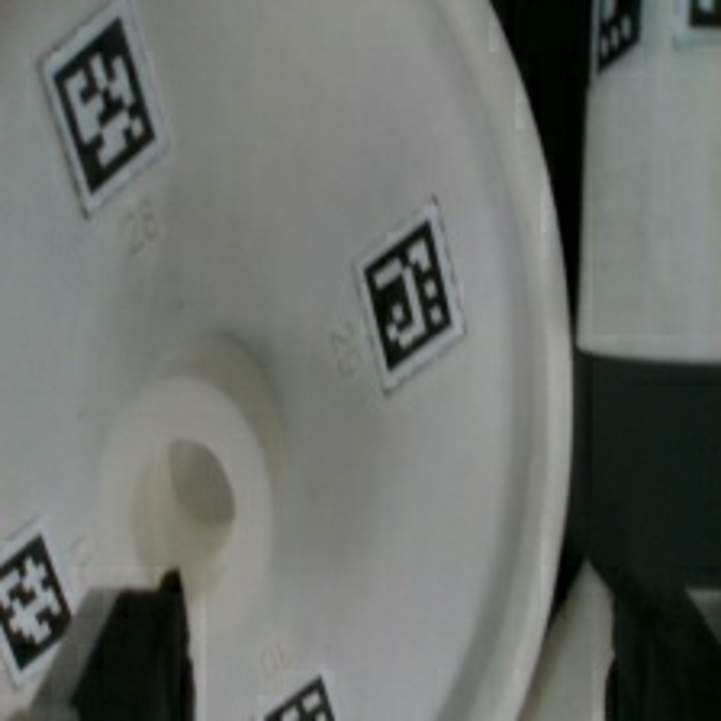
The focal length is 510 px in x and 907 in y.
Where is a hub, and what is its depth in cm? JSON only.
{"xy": [194, 490], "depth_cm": 14.6}
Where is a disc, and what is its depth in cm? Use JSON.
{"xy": [307, 194], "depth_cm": 13.4}
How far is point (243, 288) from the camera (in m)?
0.137
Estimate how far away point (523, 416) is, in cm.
14.5
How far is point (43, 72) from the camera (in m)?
0.123
